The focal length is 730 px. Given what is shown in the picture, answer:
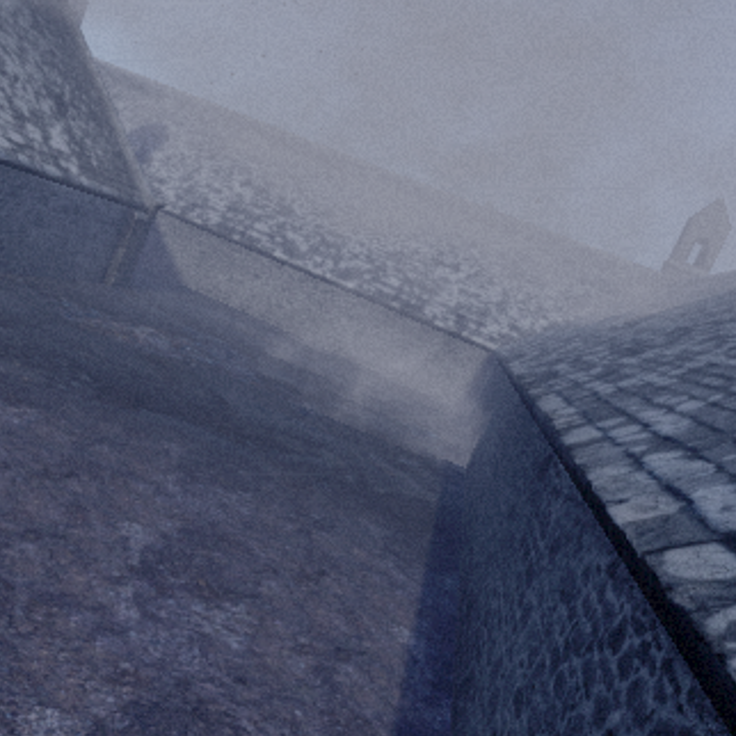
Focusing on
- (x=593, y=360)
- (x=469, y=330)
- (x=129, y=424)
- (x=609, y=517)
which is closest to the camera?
(x=609, y=517)

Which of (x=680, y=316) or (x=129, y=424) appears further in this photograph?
(x=680, y=316)

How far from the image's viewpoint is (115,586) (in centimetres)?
669

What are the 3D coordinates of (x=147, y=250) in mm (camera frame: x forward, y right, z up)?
(33515, -10623, 5633)

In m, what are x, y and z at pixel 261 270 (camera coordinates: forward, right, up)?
(32.86, -5.02, 4.46)

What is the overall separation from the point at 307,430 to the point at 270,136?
26.7 m

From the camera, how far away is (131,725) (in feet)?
16.7

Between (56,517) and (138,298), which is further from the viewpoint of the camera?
(138,298)

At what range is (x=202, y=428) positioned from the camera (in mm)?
12789

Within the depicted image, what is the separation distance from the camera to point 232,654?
6548 mm

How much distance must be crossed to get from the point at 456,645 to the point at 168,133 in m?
34.0

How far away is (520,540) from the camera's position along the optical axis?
8024 mm

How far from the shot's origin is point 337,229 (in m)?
34.7

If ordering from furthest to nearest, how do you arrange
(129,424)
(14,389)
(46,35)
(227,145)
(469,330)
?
(227,145) > (469,330) > (46,35) > (129,424) > (14,389)

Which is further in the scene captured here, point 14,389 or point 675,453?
point 14,389

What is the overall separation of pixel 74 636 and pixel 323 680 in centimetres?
239

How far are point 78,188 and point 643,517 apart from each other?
19290 mm

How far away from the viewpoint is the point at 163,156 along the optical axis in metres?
35.5

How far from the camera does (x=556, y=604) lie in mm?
5568

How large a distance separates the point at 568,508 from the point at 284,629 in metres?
3.05

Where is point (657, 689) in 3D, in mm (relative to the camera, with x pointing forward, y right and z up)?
(3430, 1226, -1397)

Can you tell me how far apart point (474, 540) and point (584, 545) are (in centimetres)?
612

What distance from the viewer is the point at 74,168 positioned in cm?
1982
